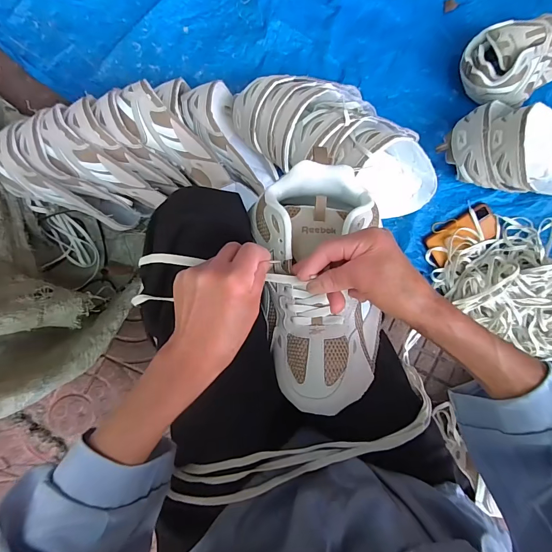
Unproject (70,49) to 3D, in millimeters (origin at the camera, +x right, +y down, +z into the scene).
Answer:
(-405, -447, 672)

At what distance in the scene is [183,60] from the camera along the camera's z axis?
0.700 meters

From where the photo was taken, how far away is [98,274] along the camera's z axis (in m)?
0.687

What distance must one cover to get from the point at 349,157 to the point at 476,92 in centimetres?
34.8

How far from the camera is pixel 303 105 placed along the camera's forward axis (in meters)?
0.585

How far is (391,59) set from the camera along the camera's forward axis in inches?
29.31

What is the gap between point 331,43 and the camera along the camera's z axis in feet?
2.374

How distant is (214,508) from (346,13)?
35.21 inches

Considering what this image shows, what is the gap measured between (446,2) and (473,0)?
2.33 inches

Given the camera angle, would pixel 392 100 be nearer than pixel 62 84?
No

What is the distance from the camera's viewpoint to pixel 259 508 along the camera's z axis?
1.156 feet

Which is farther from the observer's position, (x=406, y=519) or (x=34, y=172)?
(x=34, y=172)

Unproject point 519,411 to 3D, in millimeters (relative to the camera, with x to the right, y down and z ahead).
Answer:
(191, 105, 277)

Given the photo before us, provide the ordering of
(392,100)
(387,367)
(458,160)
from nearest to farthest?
(387,367), (458,160), (392,100)

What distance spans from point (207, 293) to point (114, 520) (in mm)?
172

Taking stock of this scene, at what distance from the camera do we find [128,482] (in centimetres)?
26.4

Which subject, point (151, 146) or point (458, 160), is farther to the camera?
point (458, 160)

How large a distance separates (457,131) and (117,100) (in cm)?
62.8

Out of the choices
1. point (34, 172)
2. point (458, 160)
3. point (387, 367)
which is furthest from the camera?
point (458, 160)

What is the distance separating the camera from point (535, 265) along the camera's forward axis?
71.1 cm

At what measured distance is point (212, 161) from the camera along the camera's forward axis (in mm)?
586

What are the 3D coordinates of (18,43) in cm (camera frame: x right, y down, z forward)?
(-50.4, -45.7, 67.0)

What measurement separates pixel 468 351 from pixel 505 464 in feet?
0.463
